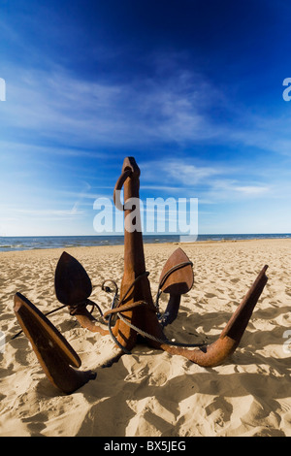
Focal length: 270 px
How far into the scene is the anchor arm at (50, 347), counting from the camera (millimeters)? approximately 1078 millimeters
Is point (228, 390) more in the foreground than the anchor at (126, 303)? yes
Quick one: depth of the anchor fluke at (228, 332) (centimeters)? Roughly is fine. approximately 114 centimeters
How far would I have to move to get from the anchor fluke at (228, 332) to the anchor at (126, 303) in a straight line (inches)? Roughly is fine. approximately 21 inches
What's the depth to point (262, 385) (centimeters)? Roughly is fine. approximately 120 centimeters
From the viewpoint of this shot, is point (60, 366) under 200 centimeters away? yes
